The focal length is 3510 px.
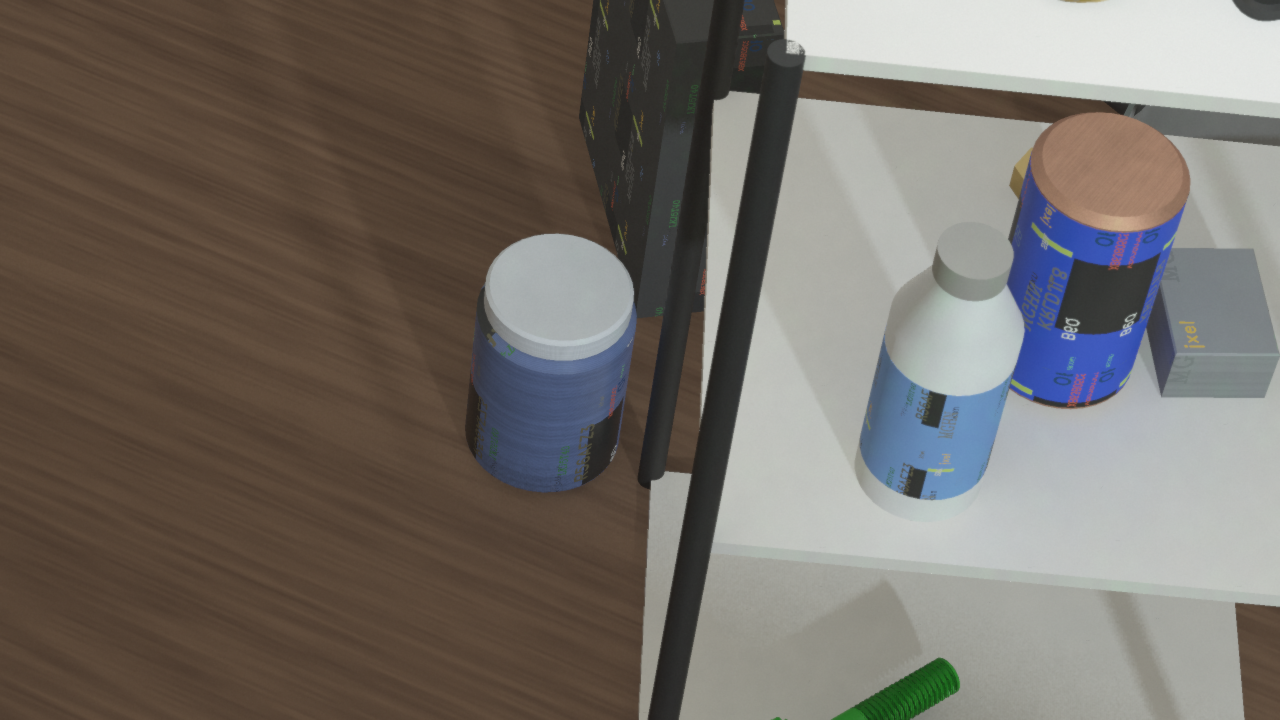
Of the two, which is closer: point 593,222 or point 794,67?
point 794,67

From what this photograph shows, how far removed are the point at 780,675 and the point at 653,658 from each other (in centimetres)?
6.4

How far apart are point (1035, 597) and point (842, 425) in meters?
0.342

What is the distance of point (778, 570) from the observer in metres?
1.786

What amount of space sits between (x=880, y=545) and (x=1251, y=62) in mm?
297

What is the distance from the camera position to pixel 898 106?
201.8 centimetres

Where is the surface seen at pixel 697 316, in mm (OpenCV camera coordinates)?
(31, -24, 1901)

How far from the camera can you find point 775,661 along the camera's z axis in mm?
1750

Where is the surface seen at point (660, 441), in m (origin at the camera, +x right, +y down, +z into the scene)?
(0.010, 0.042, 1.791)

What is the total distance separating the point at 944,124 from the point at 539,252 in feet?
0.817

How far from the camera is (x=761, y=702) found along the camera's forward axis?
1733 millimetres

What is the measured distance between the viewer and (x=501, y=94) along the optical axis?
1993mm

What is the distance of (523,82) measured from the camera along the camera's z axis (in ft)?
6.564

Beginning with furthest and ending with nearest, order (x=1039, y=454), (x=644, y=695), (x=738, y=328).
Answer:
(x=644, y=695), (x=1039, y=454), (x=738, y=328)

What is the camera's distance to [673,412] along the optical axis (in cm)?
177.8

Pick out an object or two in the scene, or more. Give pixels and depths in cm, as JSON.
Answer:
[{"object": "bolt", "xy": [907, 694], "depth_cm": 170.5}, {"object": "jar", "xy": [550, 363], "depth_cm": 173.2}]

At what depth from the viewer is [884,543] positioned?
144.6 cm
